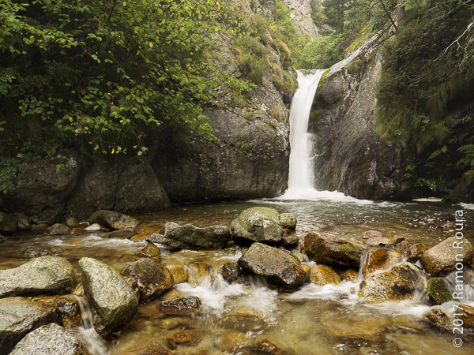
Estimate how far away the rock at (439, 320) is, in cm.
304.1
